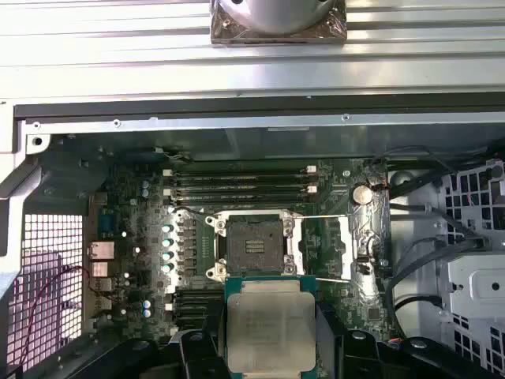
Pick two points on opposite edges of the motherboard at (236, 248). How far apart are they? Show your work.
Actual span ≈ 30.3 cm
Opposite edges: (88, 250), (389, 247)
Span in the image = √((389 − 88)² + (250 − 247)²) = 301 px
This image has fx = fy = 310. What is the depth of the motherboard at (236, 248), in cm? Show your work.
Distance = focal length × actual span ÷ span in the image = 310 × 30.3 ÷ 301 = 31.2 cm
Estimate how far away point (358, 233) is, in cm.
32.7
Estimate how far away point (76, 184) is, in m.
0.25
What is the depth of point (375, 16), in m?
0.37
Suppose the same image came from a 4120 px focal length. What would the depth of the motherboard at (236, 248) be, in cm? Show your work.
Distance = focal length × actual span ÷ span in the image = 4120 × 30.3 ÷ 301 = 414.7 cm
